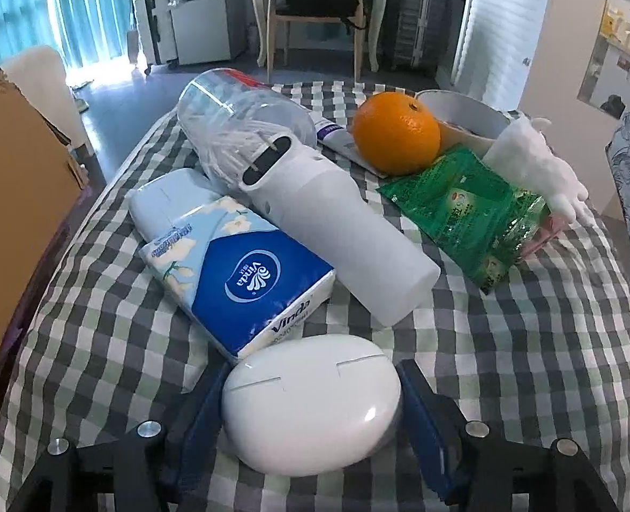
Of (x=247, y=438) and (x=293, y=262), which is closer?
(x=247, y=438)

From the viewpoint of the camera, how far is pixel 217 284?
0.398 feet

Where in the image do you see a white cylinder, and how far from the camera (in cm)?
(340, 225), 13.0 cm

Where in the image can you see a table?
[512, 370]

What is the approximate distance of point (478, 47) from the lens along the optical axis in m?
1.13

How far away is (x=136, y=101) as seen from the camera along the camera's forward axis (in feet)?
5.25

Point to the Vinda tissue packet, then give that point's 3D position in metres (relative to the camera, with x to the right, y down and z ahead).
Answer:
(239, 268), at (-0.029, 0.005, 0.126)

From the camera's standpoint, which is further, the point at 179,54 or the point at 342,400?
the point at 179,54

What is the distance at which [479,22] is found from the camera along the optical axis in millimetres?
1070

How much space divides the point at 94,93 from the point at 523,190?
2.78 meters

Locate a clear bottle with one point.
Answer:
[244, 123]

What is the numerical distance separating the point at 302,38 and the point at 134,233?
2.42 meters

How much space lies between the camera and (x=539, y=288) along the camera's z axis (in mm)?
145

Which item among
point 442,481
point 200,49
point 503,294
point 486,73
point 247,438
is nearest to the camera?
point 442,481

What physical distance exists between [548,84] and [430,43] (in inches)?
46.92

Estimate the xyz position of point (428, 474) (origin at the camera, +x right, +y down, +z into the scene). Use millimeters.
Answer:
(31, 58, 71)

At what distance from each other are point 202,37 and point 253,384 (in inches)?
93.08

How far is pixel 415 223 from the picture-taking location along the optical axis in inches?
6.92

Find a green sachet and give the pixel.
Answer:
(469, 215)

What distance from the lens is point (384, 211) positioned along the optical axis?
18.1cm

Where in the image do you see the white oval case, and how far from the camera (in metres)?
(311, 418), 0.088 metres

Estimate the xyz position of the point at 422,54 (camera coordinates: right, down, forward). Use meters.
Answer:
(0.662, -1.259, 1.689)

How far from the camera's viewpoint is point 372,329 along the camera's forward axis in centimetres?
13.3
